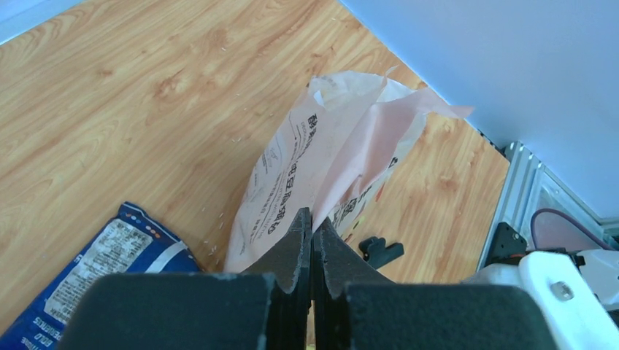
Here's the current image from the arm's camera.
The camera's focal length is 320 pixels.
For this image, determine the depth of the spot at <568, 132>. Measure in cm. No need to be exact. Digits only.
62

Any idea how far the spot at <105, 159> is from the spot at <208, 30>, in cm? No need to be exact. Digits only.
24

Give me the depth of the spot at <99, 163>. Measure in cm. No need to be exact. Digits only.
36

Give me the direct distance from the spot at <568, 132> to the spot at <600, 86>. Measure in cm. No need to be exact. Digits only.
11

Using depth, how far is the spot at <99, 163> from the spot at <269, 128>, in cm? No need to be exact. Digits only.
22

